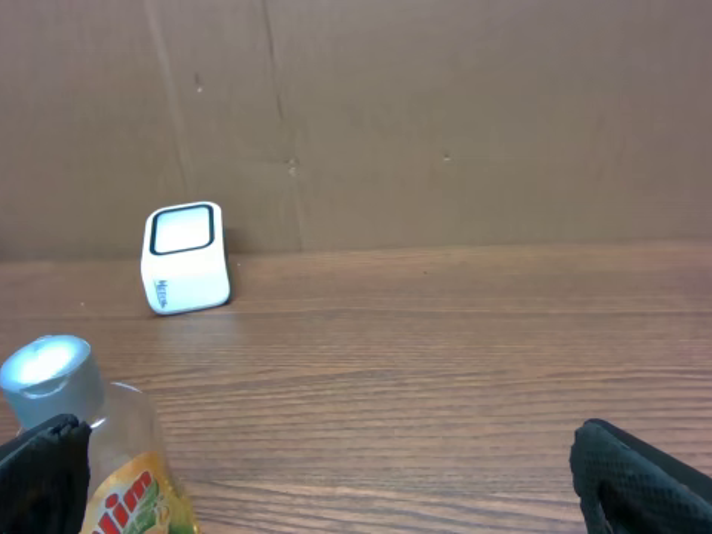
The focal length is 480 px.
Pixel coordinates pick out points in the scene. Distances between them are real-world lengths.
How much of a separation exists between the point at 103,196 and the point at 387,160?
0.404 m

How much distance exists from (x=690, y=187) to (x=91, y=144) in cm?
74.9

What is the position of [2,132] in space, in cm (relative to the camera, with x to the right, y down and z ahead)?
(-48.9, -18.6, 64.5)

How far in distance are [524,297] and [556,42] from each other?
27.4 centimetres

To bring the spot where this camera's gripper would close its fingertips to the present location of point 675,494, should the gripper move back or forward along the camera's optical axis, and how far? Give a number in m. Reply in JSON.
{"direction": "back", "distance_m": 0.026}

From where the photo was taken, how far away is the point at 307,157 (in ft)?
1.980

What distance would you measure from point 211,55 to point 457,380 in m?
0.460

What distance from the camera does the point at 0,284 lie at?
2.136 feet

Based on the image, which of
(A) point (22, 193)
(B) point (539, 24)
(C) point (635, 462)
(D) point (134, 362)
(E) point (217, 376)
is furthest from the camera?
(A) point (22, 193)

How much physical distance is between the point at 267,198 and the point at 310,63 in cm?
17.8

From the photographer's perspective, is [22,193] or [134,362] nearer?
[134,362]

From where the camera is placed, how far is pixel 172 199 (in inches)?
25.71

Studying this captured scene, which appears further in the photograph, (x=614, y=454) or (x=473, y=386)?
(x=473, y=386)

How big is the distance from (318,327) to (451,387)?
0.510ft

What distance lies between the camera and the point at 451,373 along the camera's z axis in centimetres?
40.0

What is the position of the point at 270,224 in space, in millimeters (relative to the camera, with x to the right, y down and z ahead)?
(-116, -57, 651)

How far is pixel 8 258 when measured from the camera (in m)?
0.738

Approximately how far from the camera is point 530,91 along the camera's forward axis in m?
0.537

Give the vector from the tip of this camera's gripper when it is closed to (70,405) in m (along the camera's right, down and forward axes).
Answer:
(-0.109, 0.020, 0.089)

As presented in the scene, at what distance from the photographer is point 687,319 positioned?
1.431ft

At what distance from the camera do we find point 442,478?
0.306 meters

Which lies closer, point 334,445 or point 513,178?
point 334,445

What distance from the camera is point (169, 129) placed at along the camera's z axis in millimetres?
611

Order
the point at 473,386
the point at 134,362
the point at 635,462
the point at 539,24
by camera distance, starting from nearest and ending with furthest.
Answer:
the point at 635,462 → the point at 473,386 → the point at 134,362 → the point at 539,24

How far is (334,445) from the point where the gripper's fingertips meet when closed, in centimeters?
26.0

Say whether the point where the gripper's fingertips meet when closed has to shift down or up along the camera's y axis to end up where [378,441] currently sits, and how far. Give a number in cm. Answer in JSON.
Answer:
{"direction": "down", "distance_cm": 8.8}

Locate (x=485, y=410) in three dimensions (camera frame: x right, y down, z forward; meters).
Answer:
(0.095, 0.106, 0.358)
